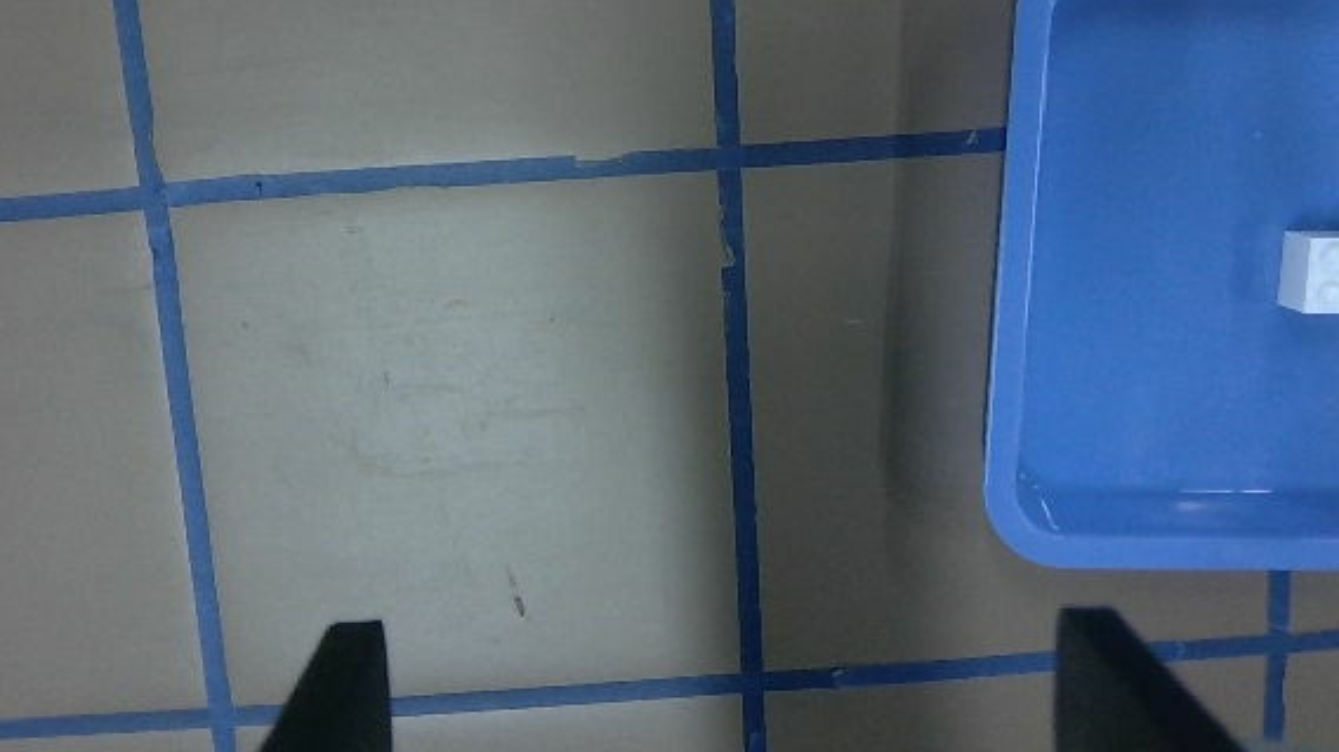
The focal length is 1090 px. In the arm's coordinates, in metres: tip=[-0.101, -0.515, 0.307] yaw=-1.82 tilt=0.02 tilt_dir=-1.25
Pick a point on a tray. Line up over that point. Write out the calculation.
Tray: pixel (1142, 269)
Where the gripper would land: (652, 307)
Error right in the image ~ 0.210 m
Error up in the image ~ 0.011 m
Image right, in the arm's axes = (cos(yaw), sin(yaw)) = (cos(-1.82), sin(-1.82)) = (-0.247, -0.969)
Image up, in the arm's axes = (-sin(yaw), cos(yaw)) = (0.969, -0.247)
Move = error right * image right + error up * image up = 0.210 * (-0.247, -0.969) + 0.011 * (0.969, -0.247) = (-0.041, -0.206) m
Target = tip + move = (-0.101, -0.515) + (-0.041, -0.206) = (-0.142, -0.721) m
Distance to move = sqrt((-0.041)**2 + (-0.206)**2) = 0.210 m
Lined up before the move (within 0.02 m)? 0.210 >= 0.02, so no
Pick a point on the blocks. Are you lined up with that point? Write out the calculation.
Blocks: pixel (1330, 274)
Where the gripper would land: (652, 307)
Error right in the image ~ 0.283 m
Error up in the image ~ 0.009 m
Image right, in the arm's axes = (cos(yaw), sin(yaw)) = (cos(-1.82), sin(-1.82)) = (-0.247, -0.969)
Image up, in the arm's axes = (-sin(yaw), cos(yaw)) = (0.969, -0.247)
Move = error right * image right + error up * image up = 0.283 * (-0.247, -0.969) + 0.009 * (0.969, -0.247) = (-0.061, -0.276) m
Target = tip + move = (-0.101, -0.515) + (-0.061, -0.276) = (-0.162, -0.791) m
Distance to move = sqrt((-0.061)**2 + (-0.276)**2) = 0.283 m
Lined up (within 0.02 m)? 0.283 >= 0.02, so no
